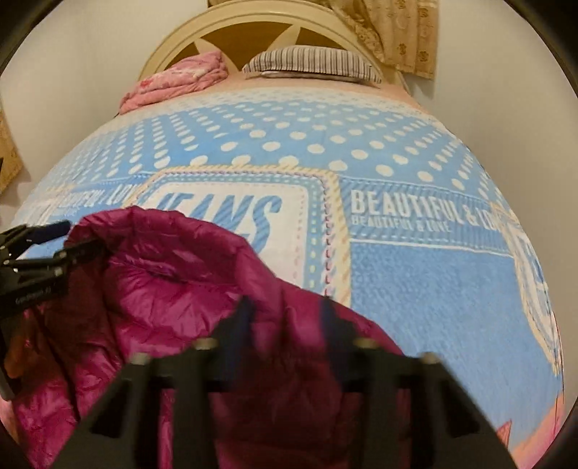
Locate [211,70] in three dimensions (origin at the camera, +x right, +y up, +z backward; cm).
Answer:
(-37.1, 93.1, -85.7)

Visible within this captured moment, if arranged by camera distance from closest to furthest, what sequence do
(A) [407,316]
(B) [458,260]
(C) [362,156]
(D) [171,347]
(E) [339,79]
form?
(D) [171,347] → (A) [407,316] → (B) [458,260] → (C) [362,156] → (E) [339,79]

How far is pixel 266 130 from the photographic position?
0.383 metres

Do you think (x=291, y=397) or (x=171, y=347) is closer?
(x=291, y=397)

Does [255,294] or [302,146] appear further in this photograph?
[302,146]

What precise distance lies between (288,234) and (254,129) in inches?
11.09

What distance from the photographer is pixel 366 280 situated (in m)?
0.185

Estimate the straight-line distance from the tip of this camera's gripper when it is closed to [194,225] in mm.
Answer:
84

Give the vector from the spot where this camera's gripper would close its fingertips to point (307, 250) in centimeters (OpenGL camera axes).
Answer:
(2.3, 3.1, -7.9)

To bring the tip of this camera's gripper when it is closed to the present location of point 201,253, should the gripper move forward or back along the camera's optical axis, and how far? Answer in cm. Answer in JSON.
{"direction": "forward", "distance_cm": 2.6}

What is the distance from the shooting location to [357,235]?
0.713ft

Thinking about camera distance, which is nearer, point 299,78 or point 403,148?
point 403,148

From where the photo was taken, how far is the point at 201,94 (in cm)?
70.8

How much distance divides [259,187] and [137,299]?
191 millimetres

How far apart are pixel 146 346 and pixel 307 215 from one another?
20.2 centimetres

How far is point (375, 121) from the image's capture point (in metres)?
0.428

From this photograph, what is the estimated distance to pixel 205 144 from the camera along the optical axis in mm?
362

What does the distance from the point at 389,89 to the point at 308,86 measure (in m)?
0.467

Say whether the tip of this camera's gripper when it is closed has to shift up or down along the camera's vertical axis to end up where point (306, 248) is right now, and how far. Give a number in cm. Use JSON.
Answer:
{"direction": "up", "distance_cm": 3.4}

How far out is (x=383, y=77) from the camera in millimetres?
905

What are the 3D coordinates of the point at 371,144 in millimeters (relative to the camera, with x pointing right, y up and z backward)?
(164, 184, -347)

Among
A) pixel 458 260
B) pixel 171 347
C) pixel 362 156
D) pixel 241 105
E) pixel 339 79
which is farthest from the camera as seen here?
pixel 339 79

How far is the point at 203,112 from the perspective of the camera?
507 mm

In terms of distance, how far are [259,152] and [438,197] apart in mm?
281

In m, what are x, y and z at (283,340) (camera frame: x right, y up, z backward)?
(0.001, -0.052, -0.112)

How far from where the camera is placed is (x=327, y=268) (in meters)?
0.195

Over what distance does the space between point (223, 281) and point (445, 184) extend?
356 mm
